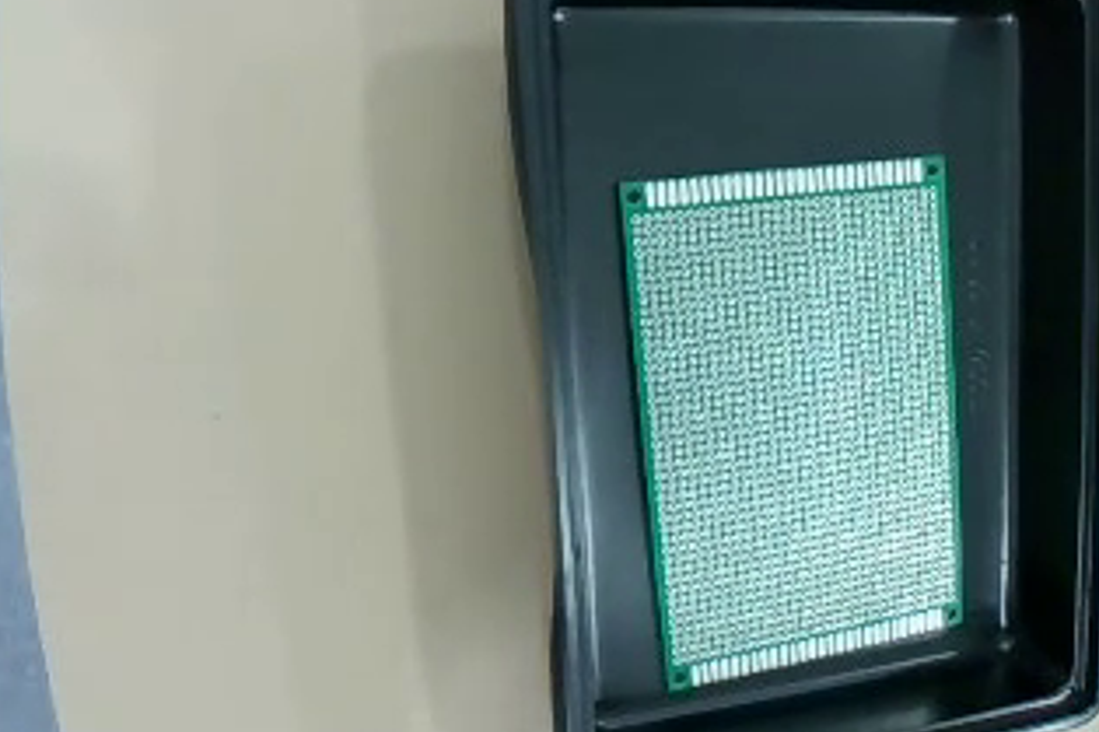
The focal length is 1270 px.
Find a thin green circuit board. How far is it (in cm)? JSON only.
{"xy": [789, 292], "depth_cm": 28.8}
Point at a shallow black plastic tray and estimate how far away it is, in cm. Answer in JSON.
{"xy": [673, 47], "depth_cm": 27.0}
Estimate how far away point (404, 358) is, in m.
0.263
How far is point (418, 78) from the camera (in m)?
0.254
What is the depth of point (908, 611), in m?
0.314
